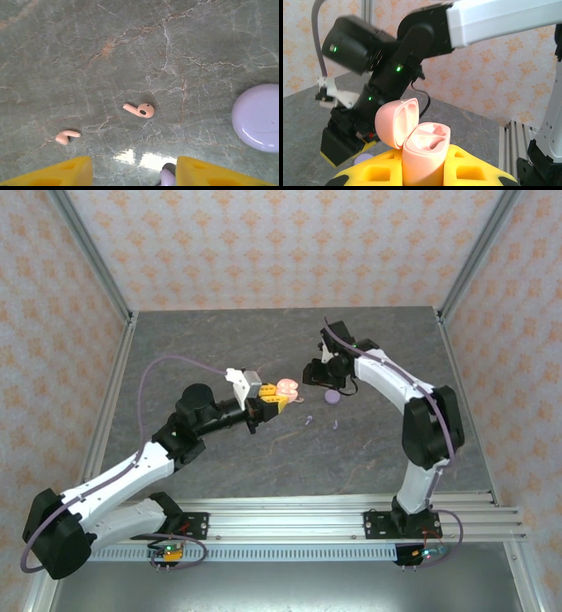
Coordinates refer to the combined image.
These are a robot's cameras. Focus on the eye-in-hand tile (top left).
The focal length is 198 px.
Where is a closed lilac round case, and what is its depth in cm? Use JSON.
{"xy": [266, 117], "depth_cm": 13.5}
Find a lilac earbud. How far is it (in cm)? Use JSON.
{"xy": [164, 181], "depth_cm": 18.5}
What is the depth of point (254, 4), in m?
0.144
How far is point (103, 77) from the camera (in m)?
0.207
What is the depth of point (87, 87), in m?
0.218
